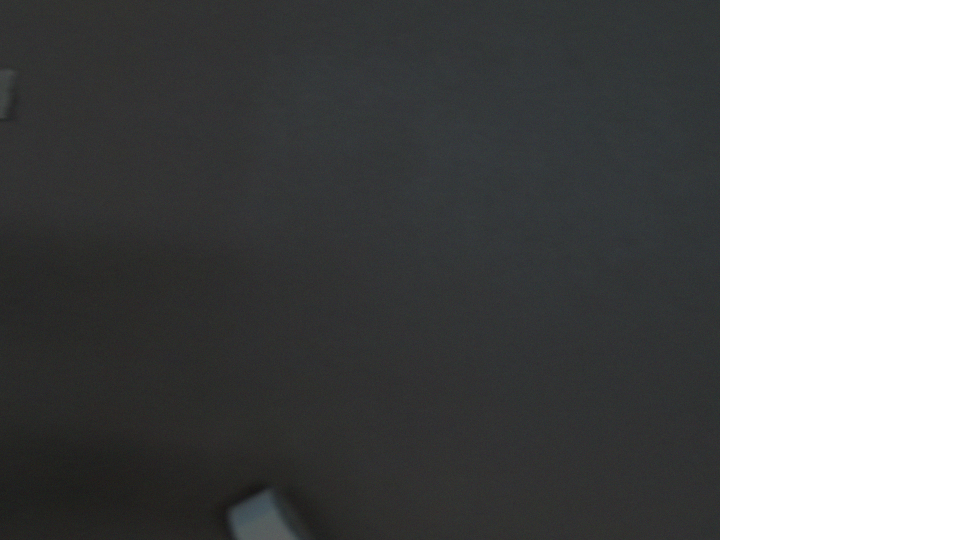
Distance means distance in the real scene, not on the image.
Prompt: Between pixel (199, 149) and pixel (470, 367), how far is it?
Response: 126 millimeters

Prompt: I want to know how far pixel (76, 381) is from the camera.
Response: 318 millimeters

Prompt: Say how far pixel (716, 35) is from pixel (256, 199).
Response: 166 millimeters

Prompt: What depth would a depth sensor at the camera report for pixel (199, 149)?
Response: 316 millimeters

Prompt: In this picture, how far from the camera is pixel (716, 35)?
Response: 327 millimeters

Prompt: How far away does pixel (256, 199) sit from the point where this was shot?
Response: 319 millimeters

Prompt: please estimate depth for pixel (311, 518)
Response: 330 millimeters

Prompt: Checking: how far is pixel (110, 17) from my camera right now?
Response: 310 millimeters

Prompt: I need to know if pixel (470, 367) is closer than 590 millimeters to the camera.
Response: yep

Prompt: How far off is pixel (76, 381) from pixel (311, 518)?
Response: 103 millimeters

